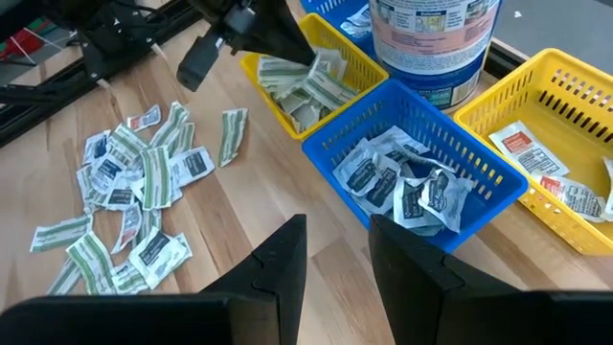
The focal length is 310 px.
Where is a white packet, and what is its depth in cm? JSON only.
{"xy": [513, 139], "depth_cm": 29.0}
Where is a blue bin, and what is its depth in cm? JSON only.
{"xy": [393, 105], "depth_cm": 31.2}
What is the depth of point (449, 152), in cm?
27.9
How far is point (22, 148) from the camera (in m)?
0.502
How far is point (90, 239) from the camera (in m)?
0.369
